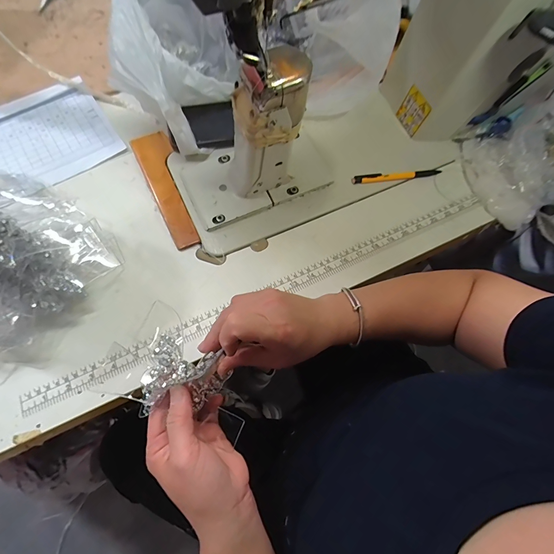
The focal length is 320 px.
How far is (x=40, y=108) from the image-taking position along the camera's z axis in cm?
52.3

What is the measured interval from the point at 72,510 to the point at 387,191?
115.7cm

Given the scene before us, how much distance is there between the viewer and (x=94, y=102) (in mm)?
533

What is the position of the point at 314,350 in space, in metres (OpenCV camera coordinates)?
(0.035, 0.069, 0.302)

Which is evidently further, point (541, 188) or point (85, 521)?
point (85, 521)

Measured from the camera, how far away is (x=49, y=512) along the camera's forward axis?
889mm

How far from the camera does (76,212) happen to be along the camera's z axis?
17.32 inches

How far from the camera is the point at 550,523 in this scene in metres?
0.17

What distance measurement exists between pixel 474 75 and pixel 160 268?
497mm

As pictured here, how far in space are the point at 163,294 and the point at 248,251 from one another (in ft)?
0.40

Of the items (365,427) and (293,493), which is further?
(293,493)

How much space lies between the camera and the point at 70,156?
1.600 ft

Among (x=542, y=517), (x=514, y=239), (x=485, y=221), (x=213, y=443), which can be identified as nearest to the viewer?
(x=542, y=517)

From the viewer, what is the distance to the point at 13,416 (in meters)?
0.34

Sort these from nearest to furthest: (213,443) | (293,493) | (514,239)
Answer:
(213,443)
(293,493)
(514,239)

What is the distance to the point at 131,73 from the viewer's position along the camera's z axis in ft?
1.30

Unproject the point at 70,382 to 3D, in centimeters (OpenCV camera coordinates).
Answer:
(-23.2, 11.8, 35.8)

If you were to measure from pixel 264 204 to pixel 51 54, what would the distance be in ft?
1.78

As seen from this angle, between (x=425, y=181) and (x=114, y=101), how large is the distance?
0.52 metres

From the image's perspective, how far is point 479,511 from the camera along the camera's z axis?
0.19 meters

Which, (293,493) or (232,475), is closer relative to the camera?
(232,475)

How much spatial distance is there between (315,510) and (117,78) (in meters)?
0.53

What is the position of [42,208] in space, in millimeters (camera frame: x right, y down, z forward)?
(-306, -89, 418)
